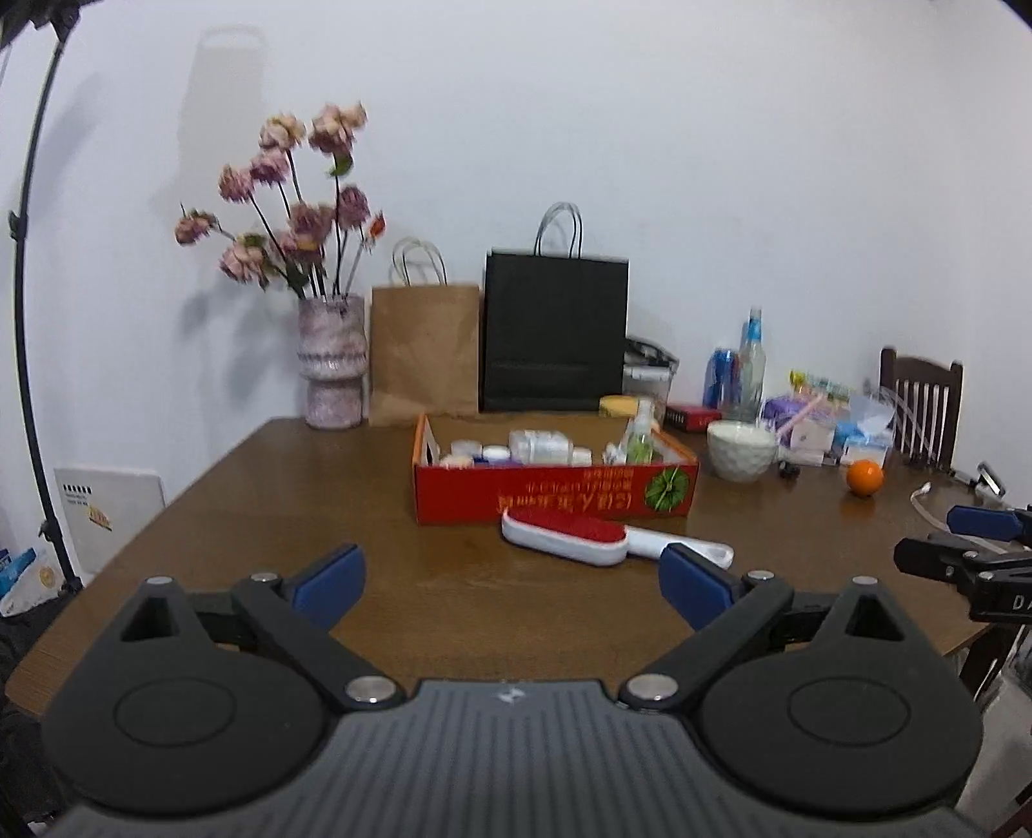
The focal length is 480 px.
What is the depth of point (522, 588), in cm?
41.2
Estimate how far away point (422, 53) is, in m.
0.761
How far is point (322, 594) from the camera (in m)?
0.112
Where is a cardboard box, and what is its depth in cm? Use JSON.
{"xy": [449, 496], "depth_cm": 50.7}
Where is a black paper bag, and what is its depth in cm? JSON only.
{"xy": [553, 312], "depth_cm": 84.2}
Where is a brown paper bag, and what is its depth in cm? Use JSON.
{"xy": [424, 330], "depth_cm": 87.1}
